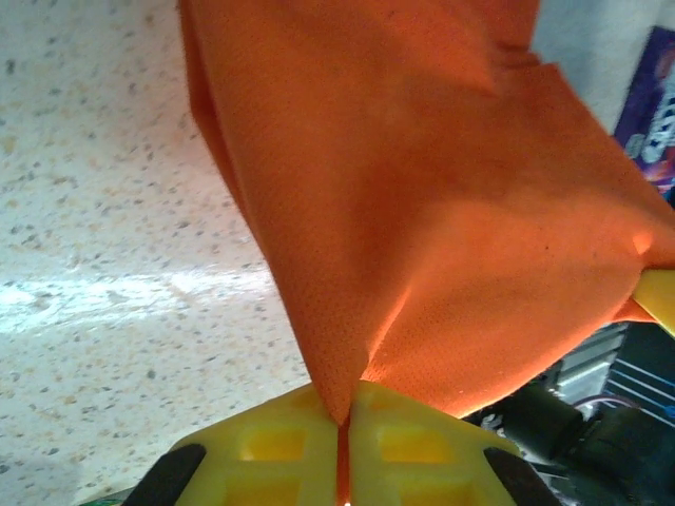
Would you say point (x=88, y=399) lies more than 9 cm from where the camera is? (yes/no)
Yes
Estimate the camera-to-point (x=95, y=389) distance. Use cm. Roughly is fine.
18 cm
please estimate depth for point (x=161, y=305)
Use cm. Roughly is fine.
18 cm
